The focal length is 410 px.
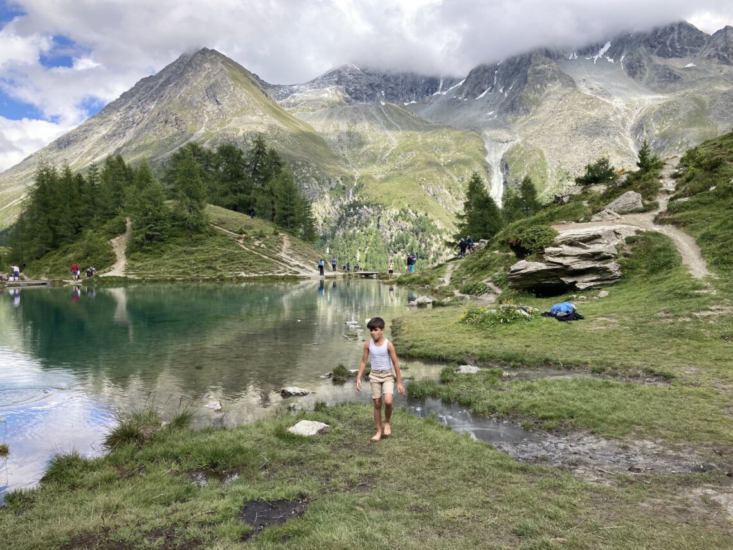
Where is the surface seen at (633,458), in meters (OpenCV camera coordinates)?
(6.27, 4.33, 9.62)

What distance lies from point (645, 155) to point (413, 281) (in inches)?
1814

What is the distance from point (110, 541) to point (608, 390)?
46.2 ft

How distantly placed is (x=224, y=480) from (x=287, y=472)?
1380mm

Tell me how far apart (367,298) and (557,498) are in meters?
40.1

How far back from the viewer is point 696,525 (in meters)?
6.63

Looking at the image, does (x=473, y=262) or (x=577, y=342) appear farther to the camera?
(x=473, y=262)

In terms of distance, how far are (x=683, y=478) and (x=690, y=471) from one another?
1.81 feet

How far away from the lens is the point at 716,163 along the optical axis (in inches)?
1574

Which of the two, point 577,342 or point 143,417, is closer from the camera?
point 143,417

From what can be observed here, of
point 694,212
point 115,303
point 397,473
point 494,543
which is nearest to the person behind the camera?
point 494,543

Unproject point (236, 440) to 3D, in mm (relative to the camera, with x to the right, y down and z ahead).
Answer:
(-3402, 4356, 10727)

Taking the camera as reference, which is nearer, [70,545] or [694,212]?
[70,545]

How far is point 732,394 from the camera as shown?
40.9ft

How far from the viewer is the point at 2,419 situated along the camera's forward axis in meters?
13.0

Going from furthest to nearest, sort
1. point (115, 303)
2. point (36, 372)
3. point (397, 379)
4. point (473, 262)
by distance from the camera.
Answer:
point (473, 262)
point (115, 303)
point (36, 372)
point (397, 379)

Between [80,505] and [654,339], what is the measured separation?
21489 millimetres

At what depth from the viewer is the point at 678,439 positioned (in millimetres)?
10234

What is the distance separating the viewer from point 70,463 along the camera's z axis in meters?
9.41

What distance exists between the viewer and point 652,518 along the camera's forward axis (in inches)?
272

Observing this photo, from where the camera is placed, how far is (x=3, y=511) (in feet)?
24.6

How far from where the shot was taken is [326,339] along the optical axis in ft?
86.5

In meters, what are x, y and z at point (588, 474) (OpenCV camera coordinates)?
(4.87, 4.38, 8.98)
